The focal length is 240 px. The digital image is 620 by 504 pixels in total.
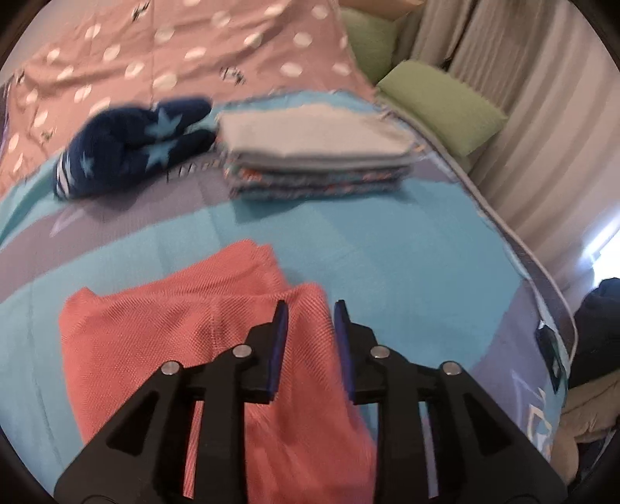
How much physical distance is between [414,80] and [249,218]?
101.4 cm

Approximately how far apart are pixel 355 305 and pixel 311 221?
0.087 metres

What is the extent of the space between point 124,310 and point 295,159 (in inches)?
7.47

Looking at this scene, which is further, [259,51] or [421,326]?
[259,51]

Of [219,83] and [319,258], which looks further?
[219,83]

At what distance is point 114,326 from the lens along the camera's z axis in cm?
11.1

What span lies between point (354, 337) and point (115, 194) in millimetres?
294

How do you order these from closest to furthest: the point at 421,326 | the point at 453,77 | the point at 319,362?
the point at 319,362, the point at 421,326, the point at 453,77

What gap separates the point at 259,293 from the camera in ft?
0.513

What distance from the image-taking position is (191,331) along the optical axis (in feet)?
0.406

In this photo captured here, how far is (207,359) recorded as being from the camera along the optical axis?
117 mm

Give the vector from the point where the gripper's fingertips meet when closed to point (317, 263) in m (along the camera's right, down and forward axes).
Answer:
(0.006, -0.020, 0.066)

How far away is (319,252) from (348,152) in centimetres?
11.0

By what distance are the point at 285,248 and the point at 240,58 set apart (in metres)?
0.718

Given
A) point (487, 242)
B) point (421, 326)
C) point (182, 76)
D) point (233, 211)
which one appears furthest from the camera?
point (182, 76)

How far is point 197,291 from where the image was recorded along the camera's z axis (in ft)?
0.482

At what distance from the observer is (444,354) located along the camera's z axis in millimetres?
166

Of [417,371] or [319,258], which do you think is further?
[319,258]

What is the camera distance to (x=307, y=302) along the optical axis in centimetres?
15.3

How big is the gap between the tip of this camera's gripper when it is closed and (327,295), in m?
0.053

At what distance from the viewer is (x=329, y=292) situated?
18.4 cm

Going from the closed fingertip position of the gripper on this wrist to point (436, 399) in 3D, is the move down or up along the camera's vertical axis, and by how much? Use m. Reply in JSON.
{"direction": "down", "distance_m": 0.017}

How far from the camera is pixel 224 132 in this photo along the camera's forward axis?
23.4 cm

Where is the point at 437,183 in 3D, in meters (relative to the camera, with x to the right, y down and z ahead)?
(0.233, -0.114, 0.384)

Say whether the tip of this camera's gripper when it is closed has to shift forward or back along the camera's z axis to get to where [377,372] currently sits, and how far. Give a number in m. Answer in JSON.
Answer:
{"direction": "back", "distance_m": 0.059}

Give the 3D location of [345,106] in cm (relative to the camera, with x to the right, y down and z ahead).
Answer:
(8.6, -34.0, 50.8)

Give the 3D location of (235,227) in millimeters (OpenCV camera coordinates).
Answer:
(-66, -16, 204)
